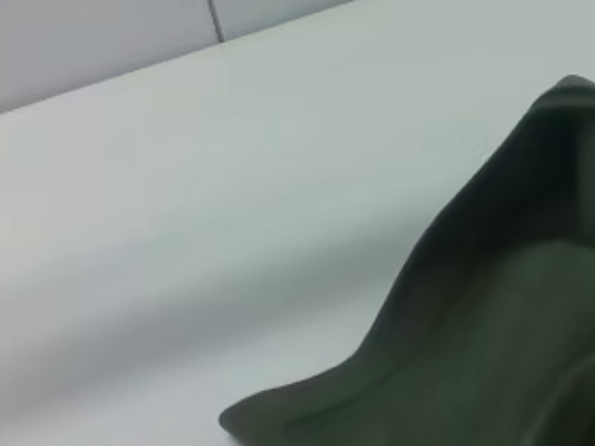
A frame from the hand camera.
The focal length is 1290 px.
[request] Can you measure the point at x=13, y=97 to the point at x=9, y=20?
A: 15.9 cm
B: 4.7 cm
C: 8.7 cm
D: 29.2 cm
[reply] B
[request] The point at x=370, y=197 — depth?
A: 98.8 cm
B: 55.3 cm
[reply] B
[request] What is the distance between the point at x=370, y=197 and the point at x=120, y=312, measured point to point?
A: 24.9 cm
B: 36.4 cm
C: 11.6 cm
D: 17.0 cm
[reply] C
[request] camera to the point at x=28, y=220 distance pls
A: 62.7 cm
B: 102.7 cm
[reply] A
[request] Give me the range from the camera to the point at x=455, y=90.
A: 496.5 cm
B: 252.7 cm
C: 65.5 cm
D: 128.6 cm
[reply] C
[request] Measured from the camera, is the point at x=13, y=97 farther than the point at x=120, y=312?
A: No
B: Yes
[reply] B
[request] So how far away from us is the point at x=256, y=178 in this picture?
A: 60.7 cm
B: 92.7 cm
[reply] A
